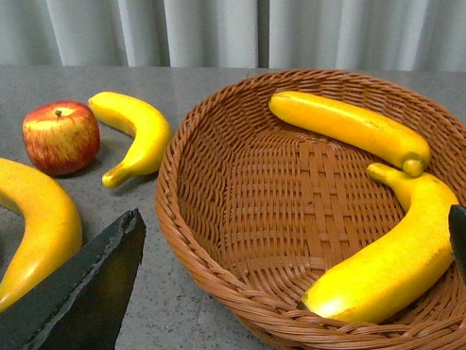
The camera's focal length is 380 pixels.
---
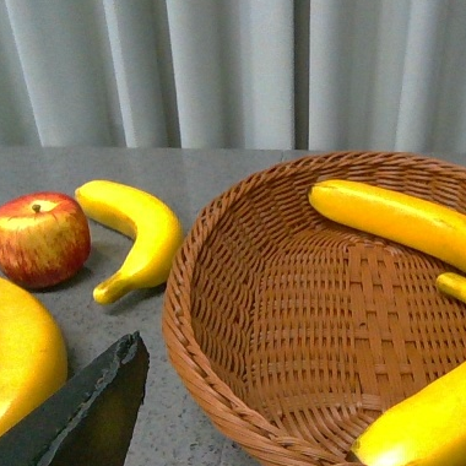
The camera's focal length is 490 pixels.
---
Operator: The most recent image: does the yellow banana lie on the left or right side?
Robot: Right
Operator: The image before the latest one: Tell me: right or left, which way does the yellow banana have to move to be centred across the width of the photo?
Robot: Right
